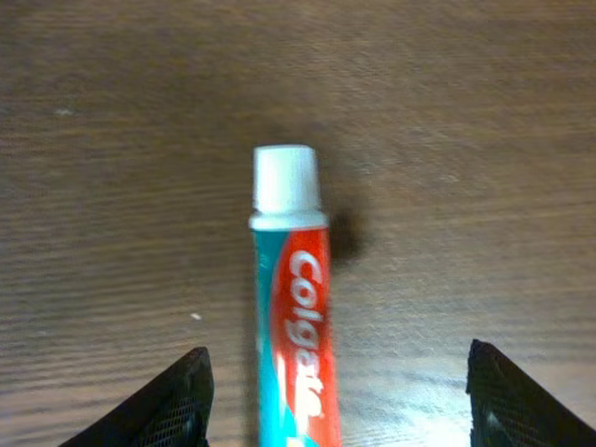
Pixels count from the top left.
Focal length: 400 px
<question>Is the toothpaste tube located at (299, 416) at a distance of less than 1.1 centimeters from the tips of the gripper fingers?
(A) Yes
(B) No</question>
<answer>B</answer>
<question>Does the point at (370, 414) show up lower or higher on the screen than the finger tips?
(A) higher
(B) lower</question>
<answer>B</answer>
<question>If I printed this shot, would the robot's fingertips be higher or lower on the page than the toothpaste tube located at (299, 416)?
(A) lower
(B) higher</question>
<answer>B</answer>
